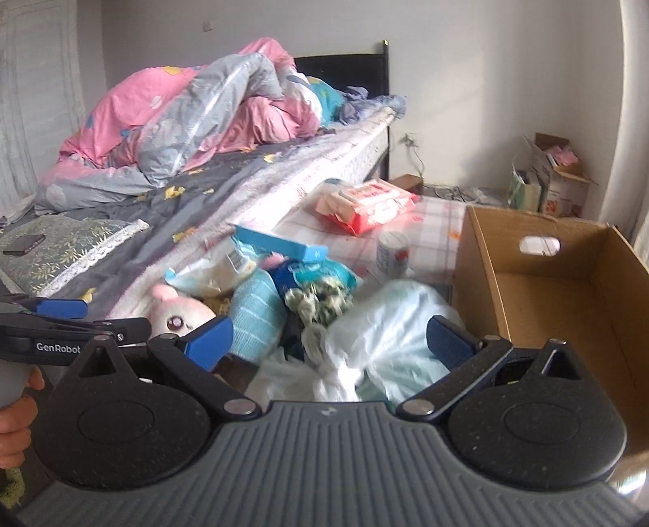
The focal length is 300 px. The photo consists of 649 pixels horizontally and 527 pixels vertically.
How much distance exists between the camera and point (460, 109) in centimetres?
168.9

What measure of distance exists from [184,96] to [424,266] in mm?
900

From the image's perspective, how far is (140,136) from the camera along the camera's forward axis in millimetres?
817

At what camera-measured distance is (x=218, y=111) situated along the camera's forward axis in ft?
2.844

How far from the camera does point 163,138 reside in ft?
2.662

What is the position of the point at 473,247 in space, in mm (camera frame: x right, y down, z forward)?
(178, 2, 347)

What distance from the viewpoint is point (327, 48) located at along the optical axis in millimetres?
1750

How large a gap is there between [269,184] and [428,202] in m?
0.380

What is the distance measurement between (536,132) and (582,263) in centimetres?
169.6

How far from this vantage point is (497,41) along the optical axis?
4.428 feet

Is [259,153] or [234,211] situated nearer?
[234,211]

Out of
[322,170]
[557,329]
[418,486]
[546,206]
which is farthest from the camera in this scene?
[546,206]

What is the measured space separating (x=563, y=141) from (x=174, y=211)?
219.3 cm

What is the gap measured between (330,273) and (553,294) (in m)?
0.366

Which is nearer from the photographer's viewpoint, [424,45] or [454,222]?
[454,222]

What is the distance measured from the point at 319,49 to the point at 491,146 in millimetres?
1334

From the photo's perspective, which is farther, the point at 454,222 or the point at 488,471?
the point at 454,222

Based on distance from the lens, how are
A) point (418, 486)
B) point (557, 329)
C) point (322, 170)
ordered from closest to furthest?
point (418, 486) < point (557, 329) < point (322, 170)

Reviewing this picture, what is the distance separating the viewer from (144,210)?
0.708 m

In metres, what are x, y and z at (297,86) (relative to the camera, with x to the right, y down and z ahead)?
(-0.124, -0.628, 1.071)

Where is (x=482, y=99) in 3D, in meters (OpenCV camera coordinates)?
(0.978, -0.942, 1.600)

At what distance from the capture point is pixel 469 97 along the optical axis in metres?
1.625

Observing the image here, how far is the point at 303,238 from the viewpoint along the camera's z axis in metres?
0.571
